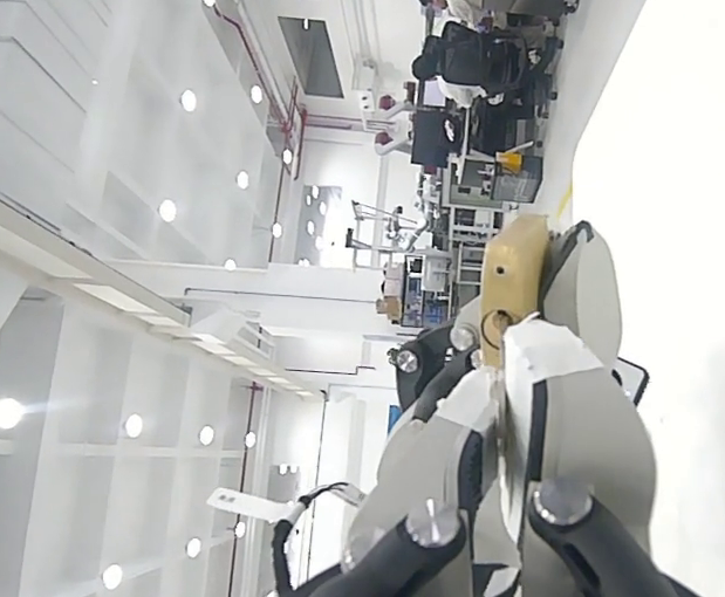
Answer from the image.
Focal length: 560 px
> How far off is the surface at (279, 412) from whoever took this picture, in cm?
Approx. 621.3 cm.
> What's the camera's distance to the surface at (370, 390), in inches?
Approx. 240.1 in.
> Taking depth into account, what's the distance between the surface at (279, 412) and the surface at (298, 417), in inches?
Approx. 8.2 in.
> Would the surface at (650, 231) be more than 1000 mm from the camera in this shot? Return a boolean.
False
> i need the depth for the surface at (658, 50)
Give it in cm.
Approx. 41.2 cm.
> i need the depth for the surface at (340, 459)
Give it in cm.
Approx. 592.7 cm.
